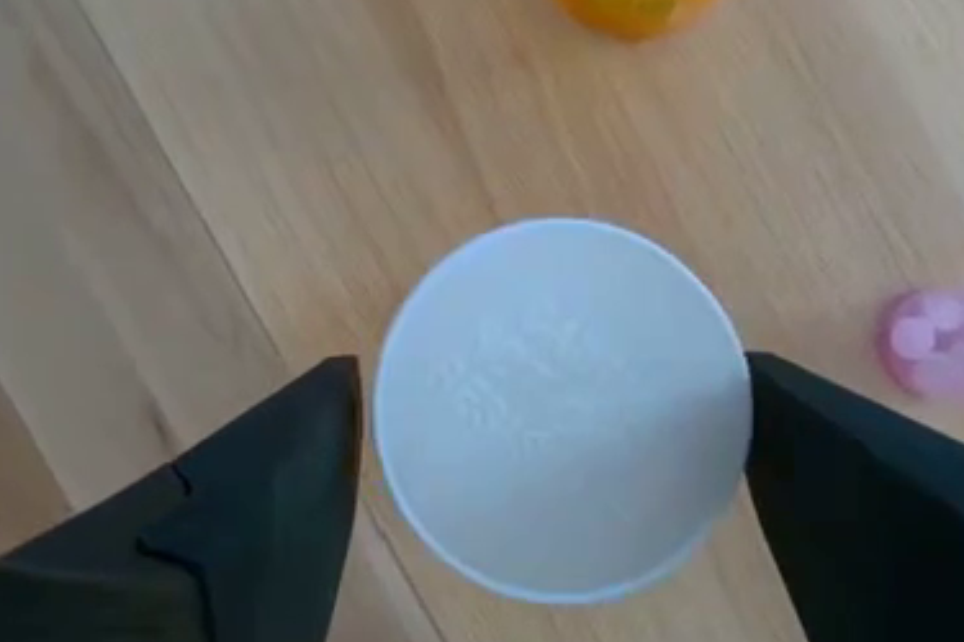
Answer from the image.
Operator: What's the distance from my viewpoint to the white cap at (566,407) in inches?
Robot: From the viewpoint of this photo, the white cap at (566,407) is 3.0 inches away.
